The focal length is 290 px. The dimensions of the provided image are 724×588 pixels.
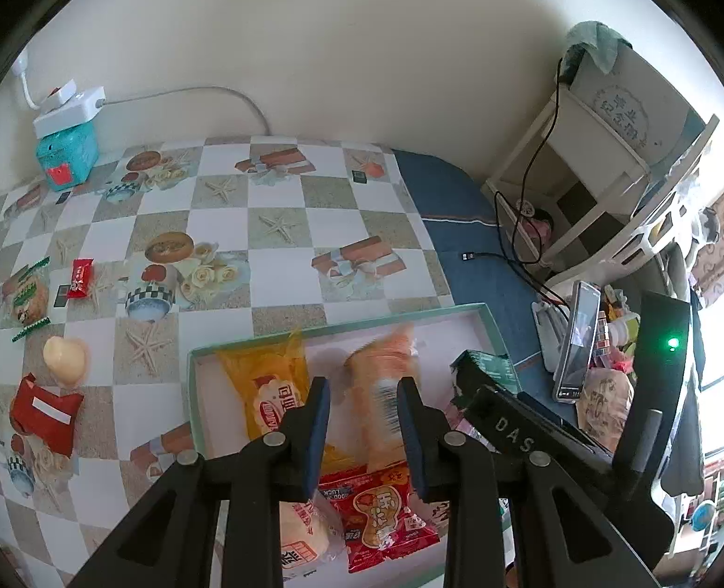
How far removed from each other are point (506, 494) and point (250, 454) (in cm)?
7.2

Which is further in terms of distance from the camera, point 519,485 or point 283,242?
point 283,242

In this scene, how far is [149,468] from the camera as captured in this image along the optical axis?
14.2cm

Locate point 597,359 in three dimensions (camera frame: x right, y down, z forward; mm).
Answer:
(390, 100, 346)

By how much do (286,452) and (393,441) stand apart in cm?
13.0

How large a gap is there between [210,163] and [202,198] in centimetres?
6.9

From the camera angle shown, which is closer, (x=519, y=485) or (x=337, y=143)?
(x=519, y=485)

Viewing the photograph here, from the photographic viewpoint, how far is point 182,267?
0.760ft

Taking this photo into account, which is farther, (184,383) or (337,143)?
(337,143)

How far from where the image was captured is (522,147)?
44.2 cm

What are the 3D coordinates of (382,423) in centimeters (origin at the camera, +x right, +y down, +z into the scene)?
(1.4, 8.8, 18.3)

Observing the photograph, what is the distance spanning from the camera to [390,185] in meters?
0.392

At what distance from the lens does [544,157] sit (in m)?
0.503

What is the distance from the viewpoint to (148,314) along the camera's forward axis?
19.9 cm

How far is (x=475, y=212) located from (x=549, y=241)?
278mm

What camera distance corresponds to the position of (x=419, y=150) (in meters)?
0.475

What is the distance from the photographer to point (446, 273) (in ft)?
1.119

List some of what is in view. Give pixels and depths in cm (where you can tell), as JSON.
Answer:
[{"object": "larger red packet", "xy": [44, 416]}, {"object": "blurred orange packet", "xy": [385, 365], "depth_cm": 19.8}, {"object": "small red packet", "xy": [80, 278]}, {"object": "cream heart-shaped snack", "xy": [65, 360]}, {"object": "power strip", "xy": [70, 112]}]
